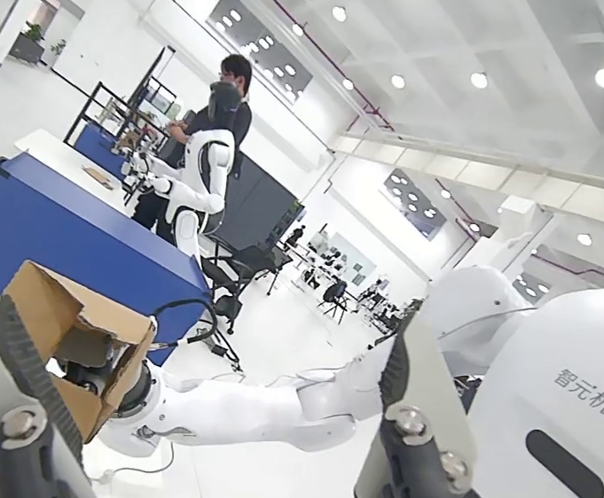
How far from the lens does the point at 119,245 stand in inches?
41.32

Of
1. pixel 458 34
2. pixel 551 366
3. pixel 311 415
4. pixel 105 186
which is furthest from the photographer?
pixel 458 34

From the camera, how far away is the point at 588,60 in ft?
14.247

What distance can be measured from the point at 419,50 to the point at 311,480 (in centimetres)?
525.2

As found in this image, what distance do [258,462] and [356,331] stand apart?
3.772m

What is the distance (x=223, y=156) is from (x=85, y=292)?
2243 millimetres

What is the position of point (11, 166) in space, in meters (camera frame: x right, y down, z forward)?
(-0.713, -0.212, 0.990)

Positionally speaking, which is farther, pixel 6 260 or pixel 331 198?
pixel 331 198

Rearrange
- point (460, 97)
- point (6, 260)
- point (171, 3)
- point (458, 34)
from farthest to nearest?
point (171, 3) > point (460, 97) > point (458, 34) > point (6, 260)

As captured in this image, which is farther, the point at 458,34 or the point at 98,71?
the point at 98,71

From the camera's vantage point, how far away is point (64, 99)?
19.041 feet

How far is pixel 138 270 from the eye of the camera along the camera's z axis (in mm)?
1085

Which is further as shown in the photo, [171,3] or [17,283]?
[171,3]

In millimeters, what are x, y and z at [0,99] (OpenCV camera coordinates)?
(-3524, -1794, 4781)

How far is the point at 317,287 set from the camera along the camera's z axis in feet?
21.209

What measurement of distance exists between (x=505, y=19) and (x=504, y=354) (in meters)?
4.933

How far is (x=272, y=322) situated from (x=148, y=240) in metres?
3.712

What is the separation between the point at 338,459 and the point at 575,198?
4059 mm

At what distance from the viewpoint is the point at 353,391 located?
0.606m

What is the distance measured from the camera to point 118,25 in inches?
258.39

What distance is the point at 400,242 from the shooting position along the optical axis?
22.680 ft

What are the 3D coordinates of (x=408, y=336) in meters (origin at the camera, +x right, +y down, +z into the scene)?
(0.029, 0.024, 0.117)

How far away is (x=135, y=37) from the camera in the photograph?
21.781 ft
